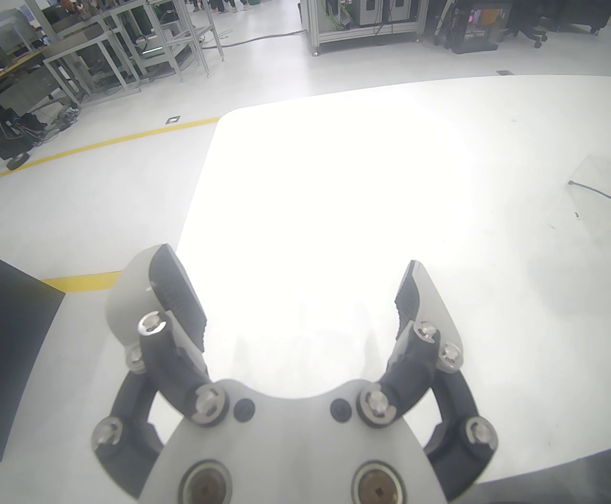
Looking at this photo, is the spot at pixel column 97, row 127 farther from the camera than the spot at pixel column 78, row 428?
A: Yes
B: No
A
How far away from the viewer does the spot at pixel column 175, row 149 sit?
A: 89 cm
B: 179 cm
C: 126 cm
B
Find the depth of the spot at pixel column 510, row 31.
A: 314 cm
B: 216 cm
B
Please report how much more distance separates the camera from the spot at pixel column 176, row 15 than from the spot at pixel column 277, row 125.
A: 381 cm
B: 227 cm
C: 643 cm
B
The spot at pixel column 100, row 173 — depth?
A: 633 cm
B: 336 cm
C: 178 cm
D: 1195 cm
C
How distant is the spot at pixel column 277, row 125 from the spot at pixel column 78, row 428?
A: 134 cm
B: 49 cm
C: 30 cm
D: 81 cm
A
